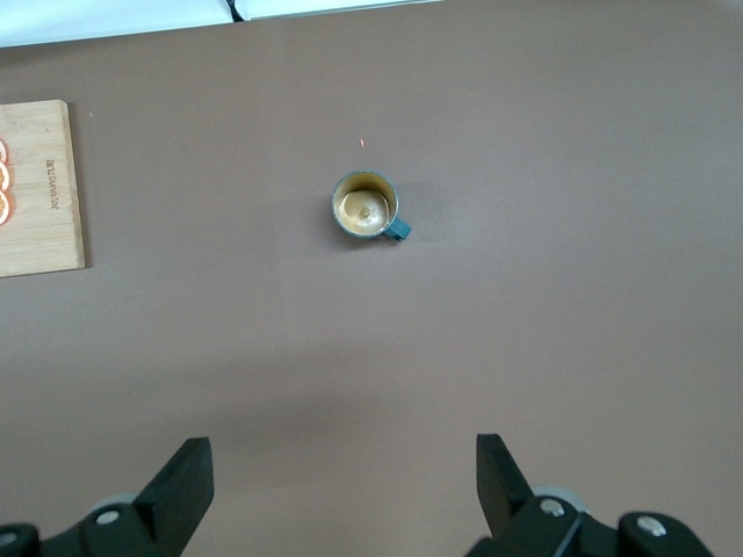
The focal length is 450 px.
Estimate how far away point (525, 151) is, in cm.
64.7
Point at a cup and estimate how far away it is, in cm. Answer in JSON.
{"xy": [365, 197], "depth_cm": 64.0}
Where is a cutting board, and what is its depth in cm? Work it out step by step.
Position in the image: (40, 209)
Endpoints: (27, 103), (42, 272)
Apparent size = sqrt((42 - 27)**2 + (272 - 103)**2) = 170 px
Real size ~ 23.6 cm
Distance = focal length * real size / apparent size = 450 * 23.6 / 170 = 62.5 cm
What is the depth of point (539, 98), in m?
0.65
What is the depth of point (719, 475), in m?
0.65
